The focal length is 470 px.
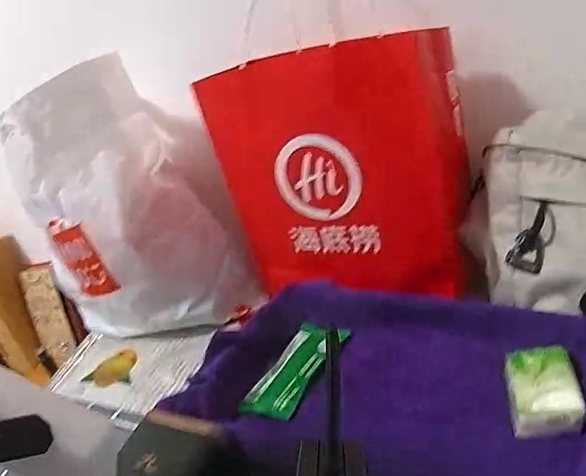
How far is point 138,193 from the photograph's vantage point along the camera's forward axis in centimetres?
47.1

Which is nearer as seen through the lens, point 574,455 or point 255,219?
point 574,455

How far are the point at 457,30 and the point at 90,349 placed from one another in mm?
597

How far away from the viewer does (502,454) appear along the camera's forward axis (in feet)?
0.94

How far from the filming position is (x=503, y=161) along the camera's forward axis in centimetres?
38.8

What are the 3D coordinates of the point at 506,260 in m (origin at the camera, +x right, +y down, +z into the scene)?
(0.187, 0.014, 0.382)

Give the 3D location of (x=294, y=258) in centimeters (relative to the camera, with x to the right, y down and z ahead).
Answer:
(0.2, 2.2, 50.2)

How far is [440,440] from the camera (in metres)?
0.31

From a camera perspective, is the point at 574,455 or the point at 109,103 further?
the point at 109,103

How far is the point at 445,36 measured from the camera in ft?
1.29

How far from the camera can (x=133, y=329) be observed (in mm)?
552

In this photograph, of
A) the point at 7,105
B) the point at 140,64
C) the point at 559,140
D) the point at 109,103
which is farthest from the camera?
the point at 7,105

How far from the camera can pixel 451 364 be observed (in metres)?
0.38

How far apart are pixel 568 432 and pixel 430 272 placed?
19.7cm

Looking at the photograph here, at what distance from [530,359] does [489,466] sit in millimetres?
97

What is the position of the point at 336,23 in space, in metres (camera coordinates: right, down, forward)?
(0.044, -0.249, 0.496)

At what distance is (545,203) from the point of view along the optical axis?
14.15 inches

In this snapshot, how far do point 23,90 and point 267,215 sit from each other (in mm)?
578

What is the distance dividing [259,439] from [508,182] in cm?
30.3

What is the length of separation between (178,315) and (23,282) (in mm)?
624

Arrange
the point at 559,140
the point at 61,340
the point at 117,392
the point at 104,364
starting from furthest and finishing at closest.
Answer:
1. the point at 61,340
2. the point at 104,364
3. the point at 117,392
4. the point at 559,140

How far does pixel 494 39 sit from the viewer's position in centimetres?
43.6

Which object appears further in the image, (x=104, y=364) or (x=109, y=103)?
(x=104, y=364)
